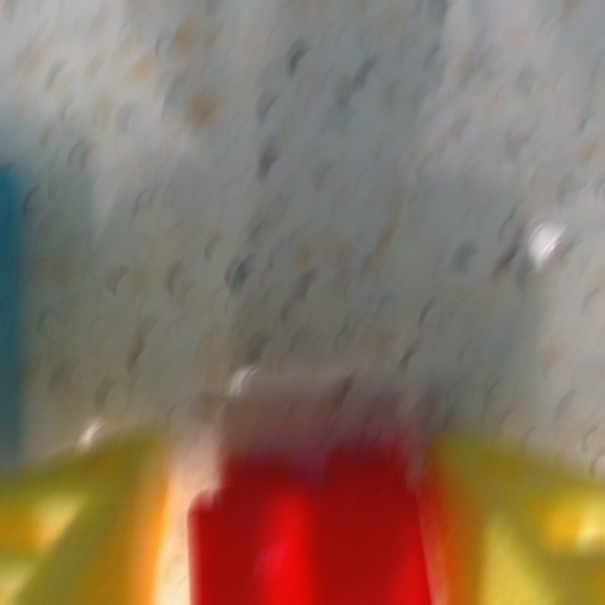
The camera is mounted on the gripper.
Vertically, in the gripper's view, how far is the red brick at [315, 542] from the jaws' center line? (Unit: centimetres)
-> down: 0.3 centimeters
